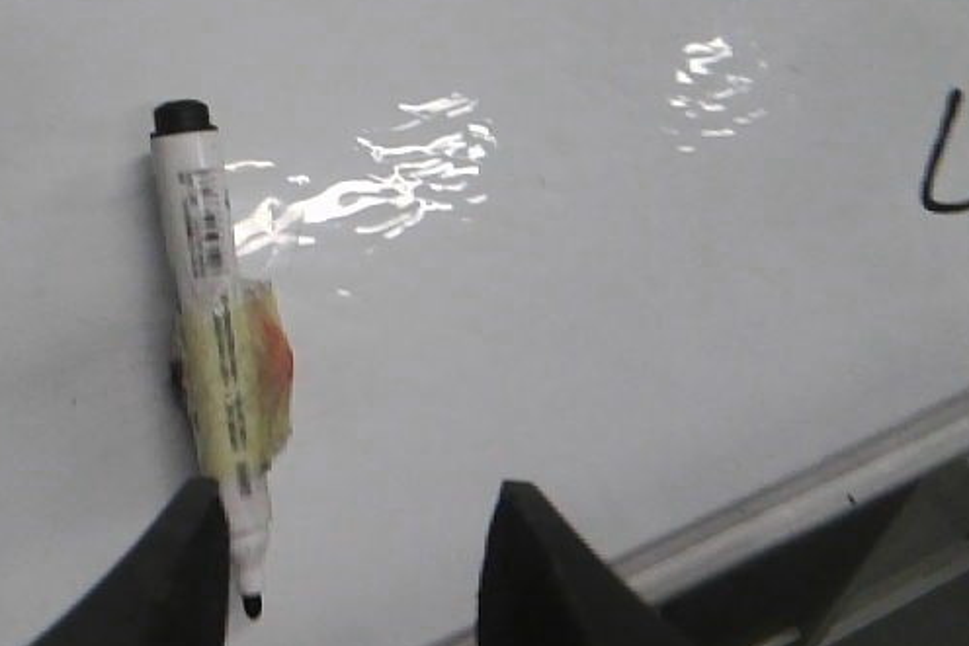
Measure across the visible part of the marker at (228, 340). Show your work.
True span ≈ 12.2 cm
Opposite edges: (197, 102), (262, 589)
Span in the image = √((262 − 197)² + (589 − 102)²) = 491 px
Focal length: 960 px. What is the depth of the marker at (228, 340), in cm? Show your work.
Distance = focal length × true span ÷ span in the image = 960 × 12.2 ÷ 491 = 23.9 cm
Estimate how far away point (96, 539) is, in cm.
24.5
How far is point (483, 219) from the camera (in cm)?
26.0
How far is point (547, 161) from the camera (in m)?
0.262
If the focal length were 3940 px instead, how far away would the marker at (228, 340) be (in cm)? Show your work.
Distance = focal length × true span ÷ span in the image = 3940 × 12.2 ÷ 491 = 97.9 cm
